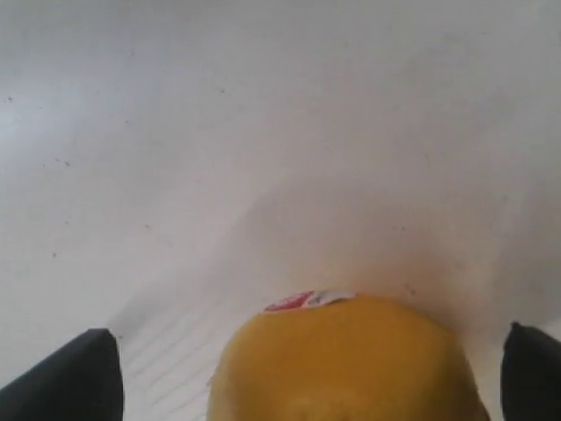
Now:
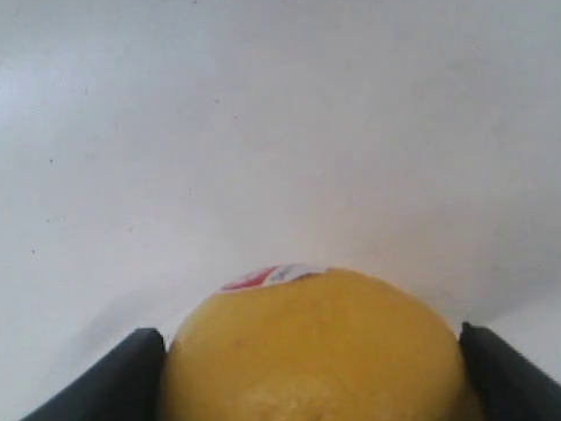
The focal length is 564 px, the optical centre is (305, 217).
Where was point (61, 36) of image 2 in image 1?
[77, 42]
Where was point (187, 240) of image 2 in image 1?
[206, 235]
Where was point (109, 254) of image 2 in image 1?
[132, 254]
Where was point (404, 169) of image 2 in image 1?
[412, 148]
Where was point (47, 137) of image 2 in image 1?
[68, 142]
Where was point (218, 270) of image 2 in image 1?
[237, 263]
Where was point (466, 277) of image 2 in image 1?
[480, 253]
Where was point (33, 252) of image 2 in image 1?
[60, 257]
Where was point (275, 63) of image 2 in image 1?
[281, 52]
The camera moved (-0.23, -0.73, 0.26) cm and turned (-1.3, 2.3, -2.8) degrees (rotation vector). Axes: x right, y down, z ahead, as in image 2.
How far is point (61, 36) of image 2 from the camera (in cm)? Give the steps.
Same point in image 1: (77, 42)
Lens distortion: small
Corrected for the turn = (77, 42) rotated by (1.3, -2.3, 2.8) degrees = (58, 13)
Shift in y = 13 - 36 = -23 px
Pixels from centre = 13 - 217 = -204 px
Depth = (focal length × move down - pixels from centre × move ahead) / shift = (564 × (-0.73) - (-204) × 0.26) / (-23) = (-411.72 - (-53.04)) / (-23) = -358.68 / (-23) = 15.6 cm
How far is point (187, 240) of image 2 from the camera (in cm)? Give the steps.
Same point in image 1: (206, 235)
Lens distortion: small
Corrected for the turn = (206, 235) rotated by (1.3, -2.3, 2.8) degrees = (182, 217)
Shift in y = 217 - 240 = -23 px
Pixels from centre = 217 - 217 = 0 px
Depth = (focal length × move down - pixels from centre × move ahead) / shift = (564 × (-0.73) - 0 × 0.26) / (-23) = (-411.72 - 0) / (-23) = -411.72 / (-23) = 17.9 cm
